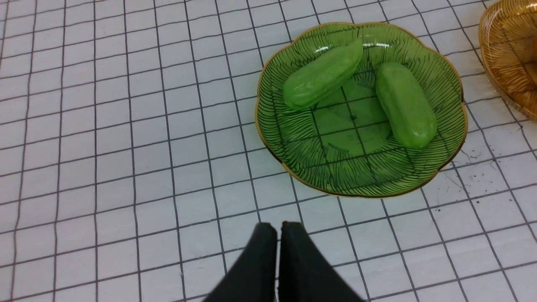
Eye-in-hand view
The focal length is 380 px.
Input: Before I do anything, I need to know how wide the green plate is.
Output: Looks like 9.6 inches.
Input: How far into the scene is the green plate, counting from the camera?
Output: The depth is 17.9 inches.
